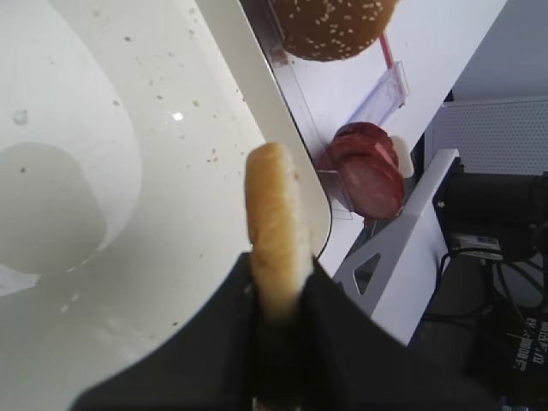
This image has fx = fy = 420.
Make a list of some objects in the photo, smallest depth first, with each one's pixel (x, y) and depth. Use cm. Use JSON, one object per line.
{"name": "sliced red sausage", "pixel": [374, 190], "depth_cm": 28.9}
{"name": "sliced red sausage", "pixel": [347, 145], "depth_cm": 29.6}
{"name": "sliced red sausage", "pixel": [364, 128], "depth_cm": 30.9}

